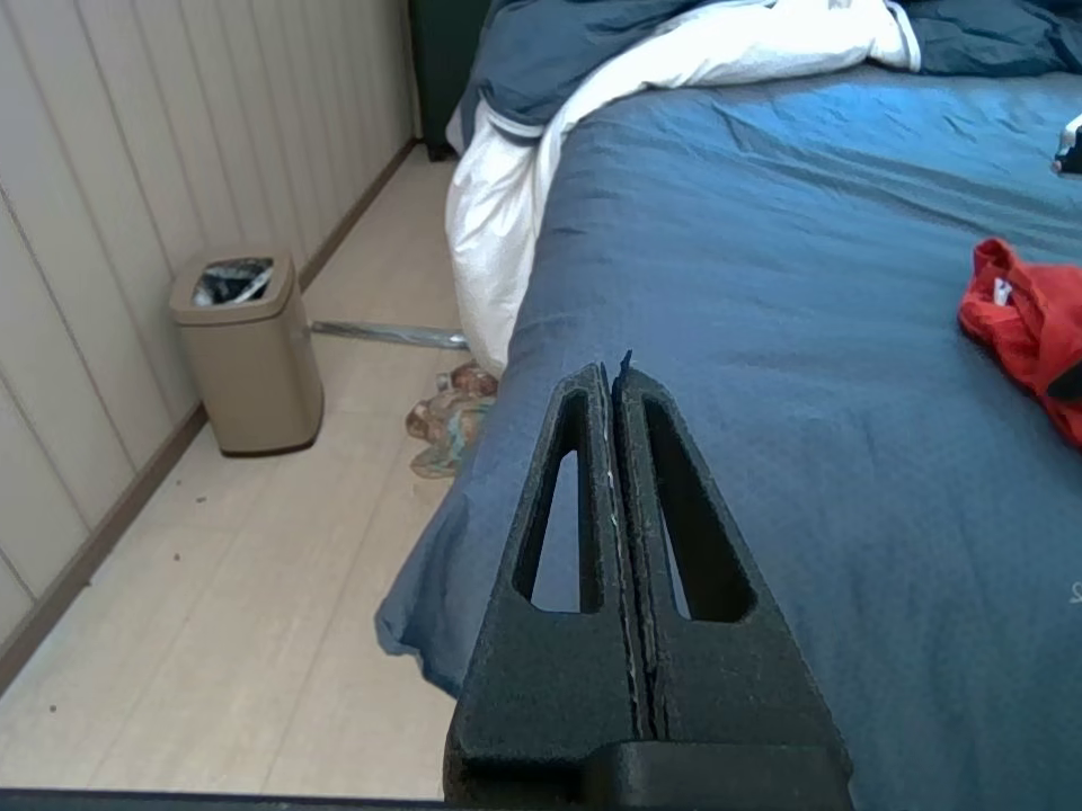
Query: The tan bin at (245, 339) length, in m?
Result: 0.330 metres
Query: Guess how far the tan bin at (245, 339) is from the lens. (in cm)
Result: 106.8 centimetres
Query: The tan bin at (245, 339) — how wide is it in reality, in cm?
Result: 17.5 centimetres
